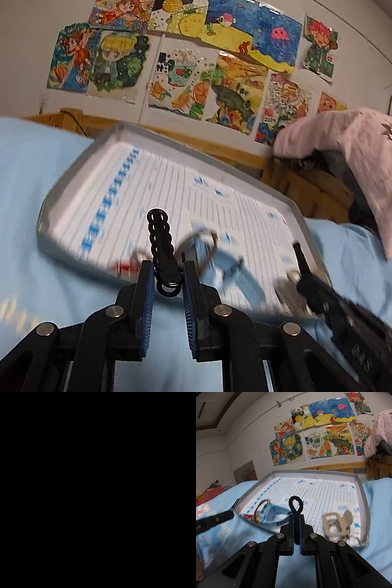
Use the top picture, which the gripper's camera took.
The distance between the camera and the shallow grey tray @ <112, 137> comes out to 32.1 centimeters.
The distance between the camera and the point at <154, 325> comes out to 16.0 centimeters.
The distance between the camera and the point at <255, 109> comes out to 104.7 centimeters.
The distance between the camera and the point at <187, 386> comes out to 12.5 centimeters.
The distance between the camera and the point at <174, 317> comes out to 17.6 centimeters.
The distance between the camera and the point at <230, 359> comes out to 5.3 centimeters.
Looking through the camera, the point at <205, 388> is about 12.7 centimeters away.
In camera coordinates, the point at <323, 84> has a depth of 100.6 centimeters.
